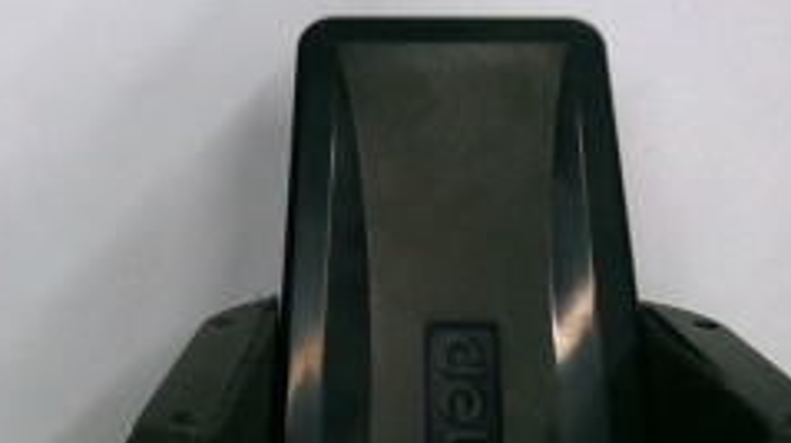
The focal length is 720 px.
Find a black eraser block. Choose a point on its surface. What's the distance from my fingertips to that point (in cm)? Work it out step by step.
Where the fingertips would meet: pixel (459, 352), depth ≈ 11.2 cm
Black eraser block: pixel (455, 375), depth ≈ 8.3 cm
Ahead = object depth - fingertip depth = 8.3 - 11.2 = -2.9 cm
Right of the fingertips ≈ -0.3 cm
Down from the fingertips ≈ 0.1 cm
Distance = sqrt(ahead^2 + right^2 + down^2) = sqrt((-2.9)^2 + (-0.3)^2 + 0.1^2) = 2.9 cm
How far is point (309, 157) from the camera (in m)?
0.09
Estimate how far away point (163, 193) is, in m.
0.14
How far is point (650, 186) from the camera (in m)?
0.14
